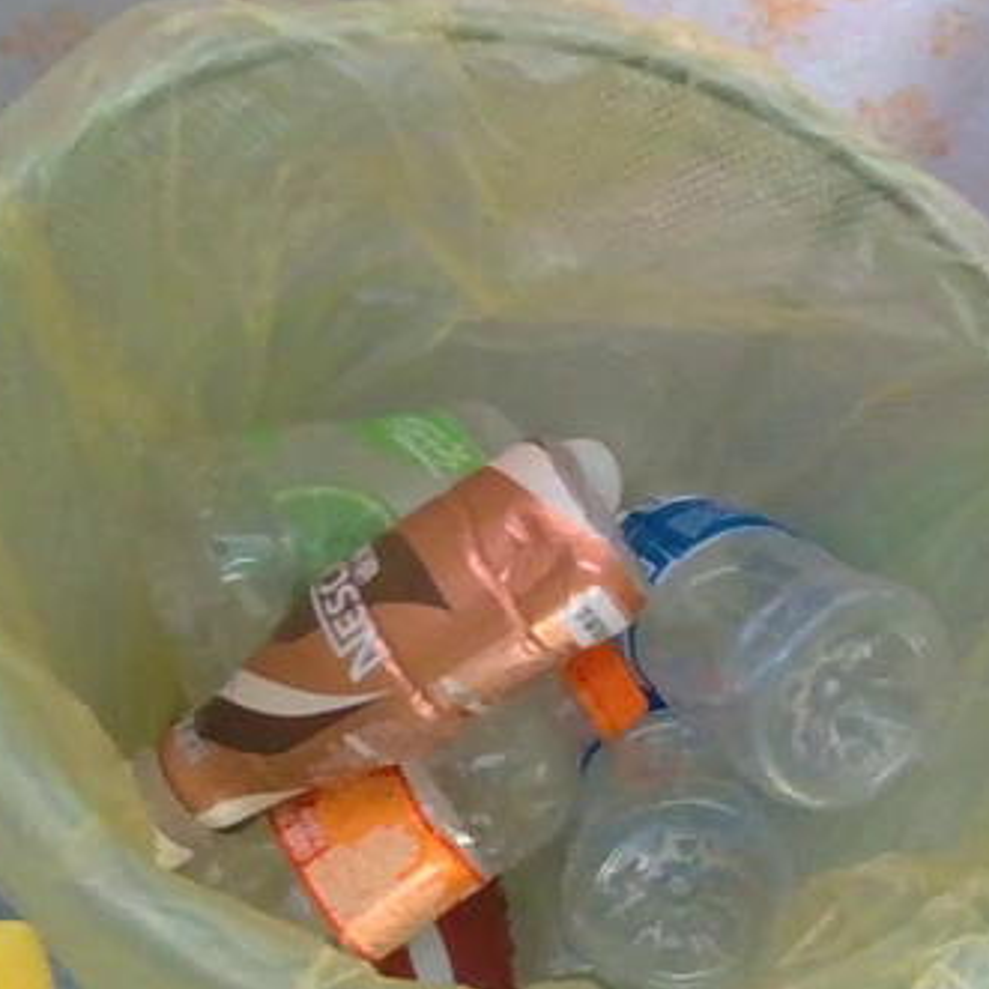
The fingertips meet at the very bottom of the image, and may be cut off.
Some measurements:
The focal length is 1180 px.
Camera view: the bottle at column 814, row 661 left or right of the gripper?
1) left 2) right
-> 2)
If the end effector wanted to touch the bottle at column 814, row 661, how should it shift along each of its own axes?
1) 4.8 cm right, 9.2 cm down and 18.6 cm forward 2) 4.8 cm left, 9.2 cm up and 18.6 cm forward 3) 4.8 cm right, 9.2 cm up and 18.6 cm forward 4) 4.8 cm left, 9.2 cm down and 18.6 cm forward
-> 1)
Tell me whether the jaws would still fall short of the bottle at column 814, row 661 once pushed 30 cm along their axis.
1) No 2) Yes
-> 1)
